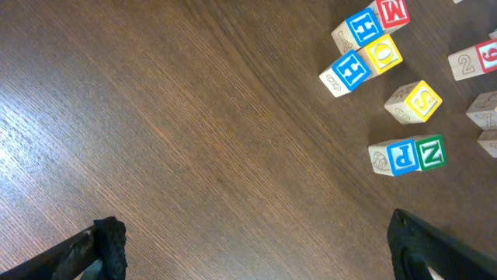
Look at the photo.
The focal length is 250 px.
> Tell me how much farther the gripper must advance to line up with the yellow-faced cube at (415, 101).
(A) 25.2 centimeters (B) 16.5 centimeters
(B)
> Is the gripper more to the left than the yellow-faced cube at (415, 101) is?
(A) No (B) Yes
(B)
